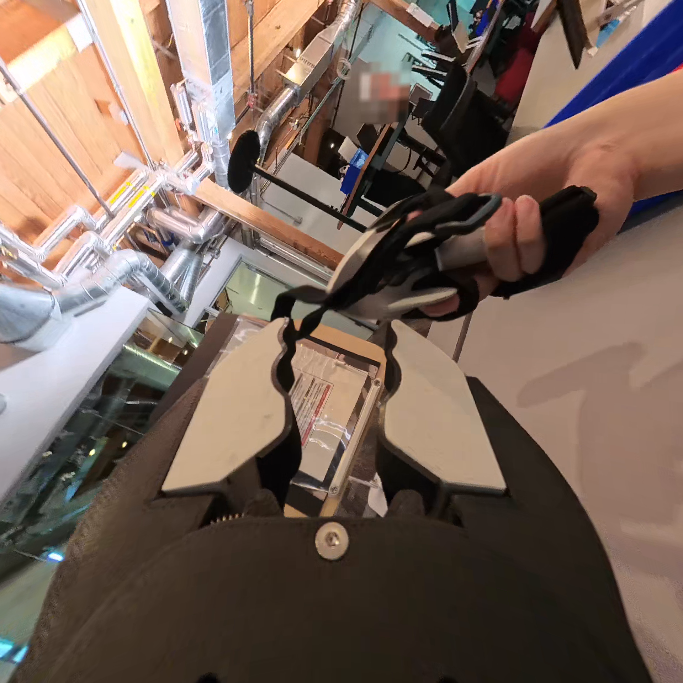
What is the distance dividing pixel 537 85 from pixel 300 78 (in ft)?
14.292

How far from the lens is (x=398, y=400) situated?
84 millimetres

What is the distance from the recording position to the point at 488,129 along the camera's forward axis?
1161mm

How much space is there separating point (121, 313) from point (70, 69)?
1.838 m

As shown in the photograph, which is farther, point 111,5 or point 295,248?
point 295,248

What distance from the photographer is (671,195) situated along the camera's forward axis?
32.7 cm

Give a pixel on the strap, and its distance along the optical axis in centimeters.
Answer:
(307, 324), 19.5 centimeters

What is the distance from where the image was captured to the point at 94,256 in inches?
95.55

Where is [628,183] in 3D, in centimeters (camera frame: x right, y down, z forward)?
(15.3, -8.4, 15.3)

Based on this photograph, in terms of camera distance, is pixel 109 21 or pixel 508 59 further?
pixel 508 59

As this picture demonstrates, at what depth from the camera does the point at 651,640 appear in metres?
0.190

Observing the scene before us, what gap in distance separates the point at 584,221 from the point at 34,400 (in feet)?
10.904

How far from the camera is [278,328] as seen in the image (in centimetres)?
11.6

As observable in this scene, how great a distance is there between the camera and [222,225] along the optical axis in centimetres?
339.6

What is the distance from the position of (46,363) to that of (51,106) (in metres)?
1.957

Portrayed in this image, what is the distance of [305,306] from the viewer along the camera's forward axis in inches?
193.73

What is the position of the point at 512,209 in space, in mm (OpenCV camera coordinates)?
(95, -74, 160)

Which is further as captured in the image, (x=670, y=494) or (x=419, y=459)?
(x=670, y=494)
